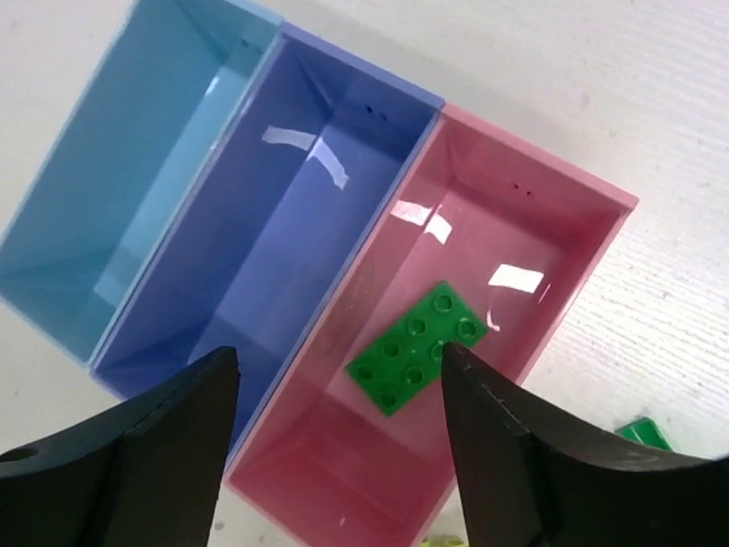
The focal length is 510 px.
How far is the dark green brick located at (417, 346) from me, looking through this camera?

The camera is 240 millimetres from the dark green brick located at (417, 346).

How far is the spot at pixel (382, 182) from me, looking through this camera?

The camera is 264 millimetres from the spot at pixel (382, 182).

How far is the spot at pixel (395, 402) from me, looking through this camera?

The camera is 237 millimetres from the spot at pixel (395, 402).

